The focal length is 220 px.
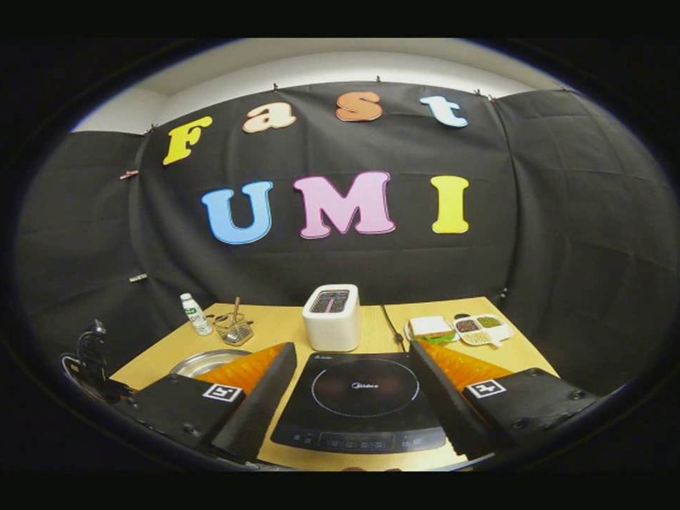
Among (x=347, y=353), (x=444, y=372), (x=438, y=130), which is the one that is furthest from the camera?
(x=438, y=130)

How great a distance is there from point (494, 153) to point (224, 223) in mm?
1348

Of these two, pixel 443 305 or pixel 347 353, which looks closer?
pixel 347 353

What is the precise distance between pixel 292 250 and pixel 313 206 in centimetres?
23.3

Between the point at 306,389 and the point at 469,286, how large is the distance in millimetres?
887

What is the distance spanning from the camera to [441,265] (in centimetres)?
86.1

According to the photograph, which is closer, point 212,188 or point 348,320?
point 348,320

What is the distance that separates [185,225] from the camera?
0.836 metres

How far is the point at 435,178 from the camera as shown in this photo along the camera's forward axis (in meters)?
0.756

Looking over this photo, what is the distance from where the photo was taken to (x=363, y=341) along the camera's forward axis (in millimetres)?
574

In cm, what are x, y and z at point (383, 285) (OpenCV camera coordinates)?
(18.8, 14.7, 91.3)

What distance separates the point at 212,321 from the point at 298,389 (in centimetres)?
61.2

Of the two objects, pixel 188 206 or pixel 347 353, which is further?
pixel 188 206

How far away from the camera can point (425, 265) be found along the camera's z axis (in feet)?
2.845

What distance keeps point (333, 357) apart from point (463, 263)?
0.735 metres

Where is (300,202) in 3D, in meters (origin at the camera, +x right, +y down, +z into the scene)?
(-0.163, -0.250, 0.857)

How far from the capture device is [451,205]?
0.783 meters

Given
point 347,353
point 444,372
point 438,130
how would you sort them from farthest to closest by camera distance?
1. point 438,130
2. point 347,353
3. point 444,372

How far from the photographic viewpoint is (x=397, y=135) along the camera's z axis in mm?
722

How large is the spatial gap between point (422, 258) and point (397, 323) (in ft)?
1.165

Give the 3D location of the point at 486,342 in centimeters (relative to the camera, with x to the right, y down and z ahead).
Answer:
(40.1, 26.1, 42.7)

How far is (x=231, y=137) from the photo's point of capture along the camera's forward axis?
0.755 m

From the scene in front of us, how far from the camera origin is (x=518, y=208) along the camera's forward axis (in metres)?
0.728
